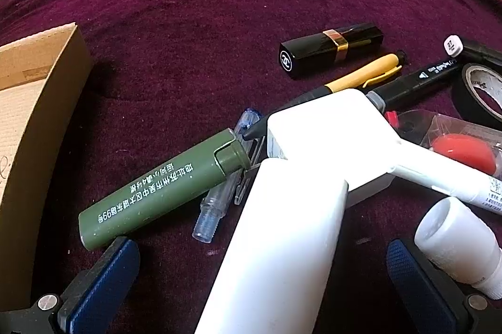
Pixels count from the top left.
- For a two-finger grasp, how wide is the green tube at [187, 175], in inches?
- Approximately 0.7 inches.
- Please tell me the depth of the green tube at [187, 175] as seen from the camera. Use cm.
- Approximately 10.7 centimeters.
